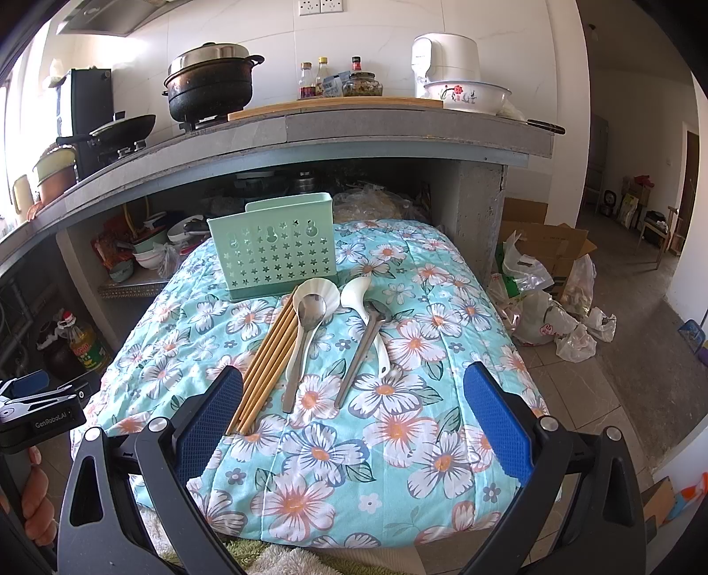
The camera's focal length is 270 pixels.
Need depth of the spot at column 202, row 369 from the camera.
11.5 in

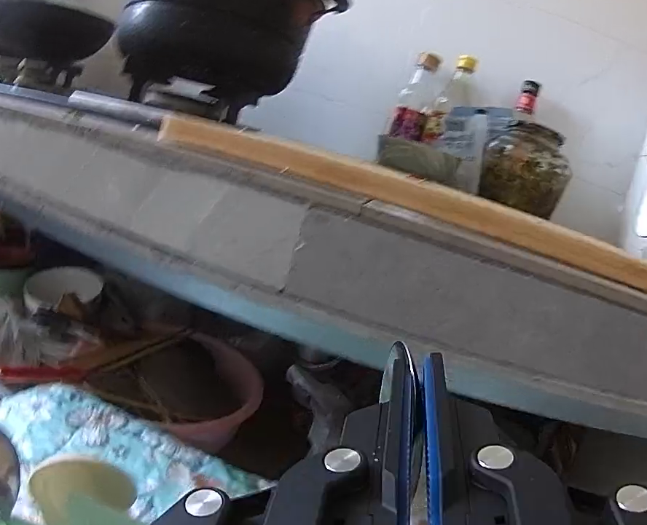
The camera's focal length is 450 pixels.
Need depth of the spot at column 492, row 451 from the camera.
2.9 in

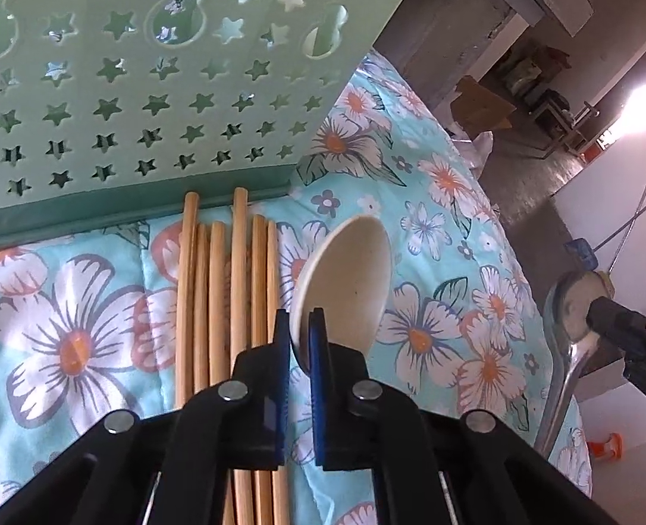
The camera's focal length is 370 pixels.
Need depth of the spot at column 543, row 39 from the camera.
126.2 in

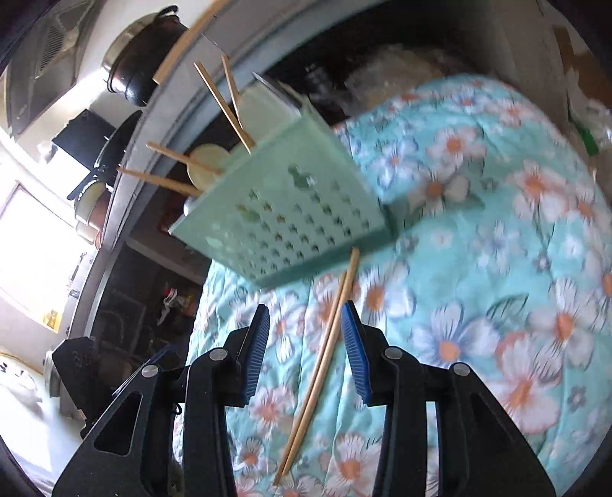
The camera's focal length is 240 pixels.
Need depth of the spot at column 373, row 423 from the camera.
5.4 in

